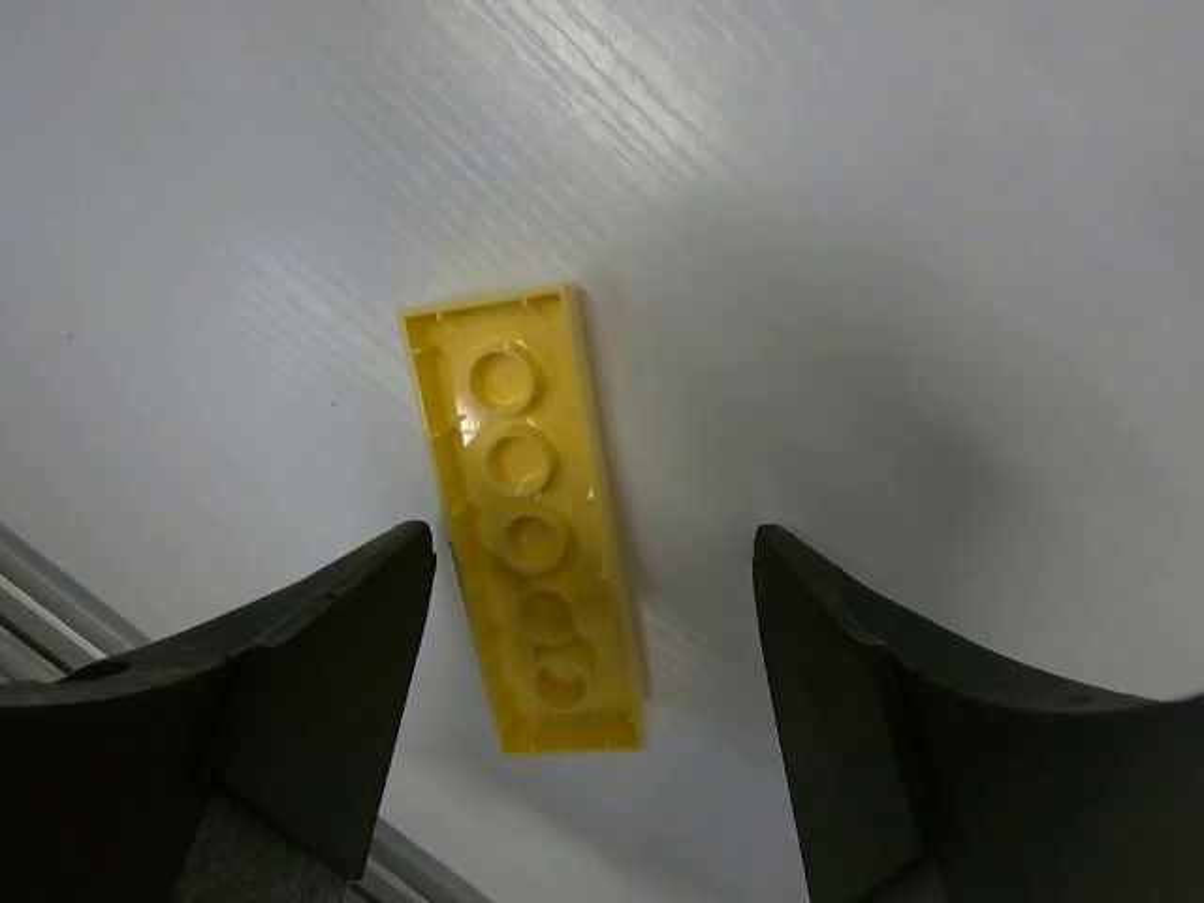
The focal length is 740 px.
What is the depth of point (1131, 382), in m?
0.132
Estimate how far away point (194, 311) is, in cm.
15.1
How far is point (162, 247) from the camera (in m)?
0.148
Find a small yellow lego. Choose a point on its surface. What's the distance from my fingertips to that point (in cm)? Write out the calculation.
Where the fingertips would meet: at (589, 541), depth ≈ 14.9 cm
Small yellow lego: at (499, 362), depth ≈ 14.2 cm
Forward = object depth − fingertip depth = 14.2 − 14.9 = -0.7 cm
Right of the fingertips ≈ -1.7 cm
Down from the fingertips ≈ -3.5 cm
Distance = √(forward² + right² + down²) = √((-0.7)² + (-1.7)² + (-3.5)²) = 4.0 cm
